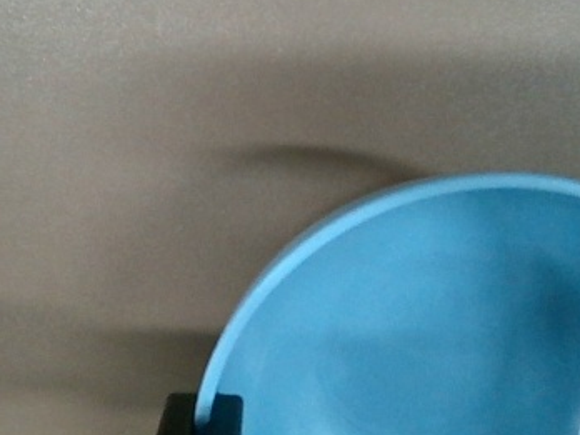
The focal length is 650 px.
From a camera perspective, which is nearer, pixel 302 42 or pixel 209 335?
pixel 302 42

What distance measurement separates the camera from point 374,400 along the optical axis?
0.656ft

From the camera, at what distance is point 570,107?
185mm

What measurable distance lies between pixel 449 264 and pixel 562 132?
0.049 meters

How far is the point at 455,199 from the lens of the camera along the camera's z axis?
0.569ft

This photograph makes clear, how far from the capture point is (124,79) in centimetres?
17.7

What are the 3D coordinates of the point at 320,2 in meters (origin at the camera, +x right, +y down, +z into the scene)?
(0.008, -0.058, 0.174)

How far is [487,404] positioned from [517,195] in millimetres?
69

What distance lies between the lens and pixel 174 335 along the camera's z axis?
7.84 inches

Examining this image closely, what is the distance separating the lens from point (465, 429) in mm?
201

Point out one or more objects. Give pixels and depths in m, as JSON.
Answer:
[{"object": "bowl", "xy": [505, 372], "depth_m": 0.197}]

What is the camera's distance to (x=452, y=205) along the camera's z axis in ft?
0.575

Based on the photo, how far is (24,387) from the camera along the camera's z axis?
20.2 cm

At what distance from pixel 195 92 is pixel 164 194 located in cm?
3.1

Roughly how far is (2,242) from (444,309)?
133 millimetres

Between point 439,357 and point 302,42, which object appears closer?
point 302,42

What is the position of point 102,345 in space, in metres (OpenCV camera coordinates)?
(-0.059, 0.040, 0.199)
